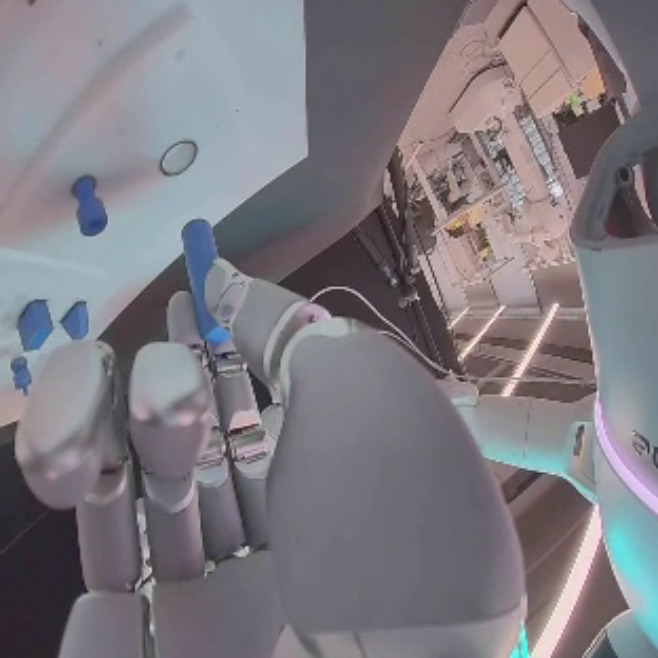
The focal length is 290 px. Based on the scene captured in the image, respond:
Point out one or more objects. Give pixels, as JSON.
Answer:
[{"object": "peg", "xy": [199, 273]}]

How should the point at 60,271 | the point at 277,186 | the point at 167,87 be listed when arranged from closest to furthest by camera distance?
the point at 167,87 → the point at 60,271 → the point at 277,186

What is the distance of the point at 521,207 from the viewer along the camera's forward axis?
2.693 m

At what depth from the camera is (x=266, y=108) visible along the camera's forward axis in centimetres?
15.1

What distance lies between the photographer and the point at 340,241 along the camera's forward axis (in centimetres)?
69.5

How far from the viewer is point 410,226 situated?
2.106 ft

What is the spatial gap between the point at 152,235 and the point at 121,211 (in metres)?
0.045

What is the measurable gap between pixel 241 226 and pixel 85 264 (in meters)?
0.163

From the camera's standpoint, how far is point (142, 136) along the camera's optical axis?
0.102 m

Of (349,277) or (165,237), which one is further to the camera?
(349,277)

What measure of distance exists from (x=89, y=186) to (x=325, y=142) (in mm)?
194

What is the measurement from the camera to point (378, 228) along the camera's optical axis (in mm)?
744

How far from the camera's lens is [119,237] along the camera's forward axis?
14.3 cm

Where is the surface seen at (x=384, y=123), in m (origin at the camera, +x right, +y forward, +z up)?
(0.061, 0.271, 0.173)

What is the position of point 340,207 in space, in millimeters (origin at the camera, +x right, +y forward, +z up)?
(21, 451, 158)

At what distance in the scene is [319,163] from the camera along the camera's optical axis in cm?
26.9

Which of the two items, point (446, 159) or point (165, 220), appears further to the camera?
point (446, 159)

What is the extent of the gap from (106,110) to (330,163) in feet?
0.761
